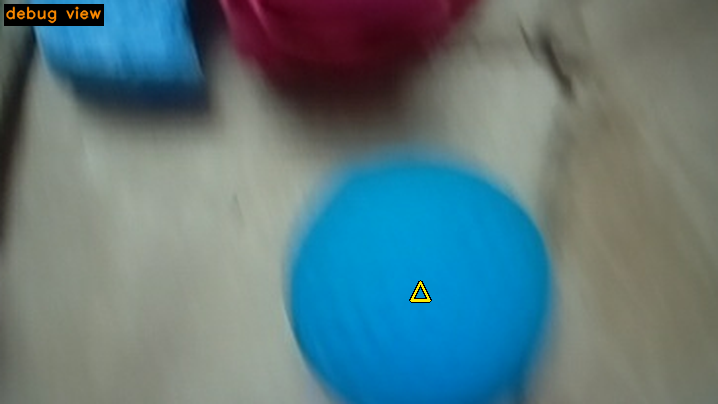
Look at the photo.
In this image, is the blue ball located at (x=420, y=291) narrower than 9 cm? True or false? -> true
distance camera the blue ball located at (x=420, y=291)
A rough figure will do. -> 8 cm
